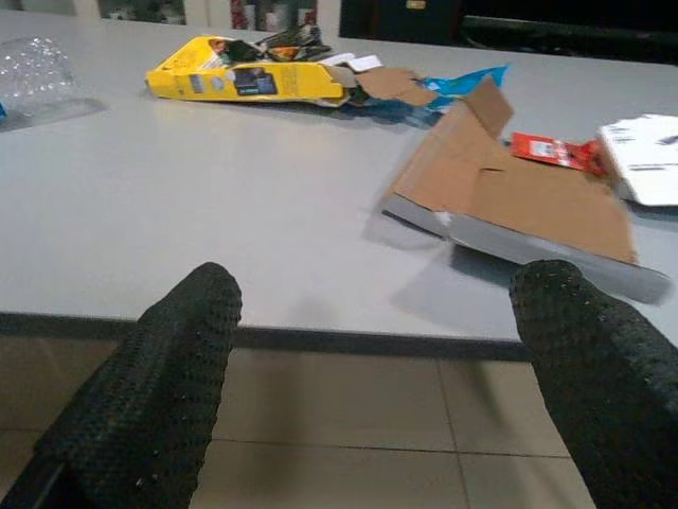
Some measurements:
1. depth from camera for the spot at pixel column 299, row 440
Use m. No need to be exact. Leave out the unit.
0.86
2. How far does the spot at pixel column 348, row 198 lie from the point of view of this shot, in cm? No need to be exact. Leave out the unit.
30
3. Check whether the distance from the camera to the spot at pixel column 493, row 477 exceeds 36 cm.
Yes.
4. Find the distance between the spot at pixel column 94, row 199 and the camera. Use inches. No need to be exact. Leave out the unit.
11
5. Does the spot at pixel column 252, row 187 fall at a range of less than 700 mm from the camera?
Yes.
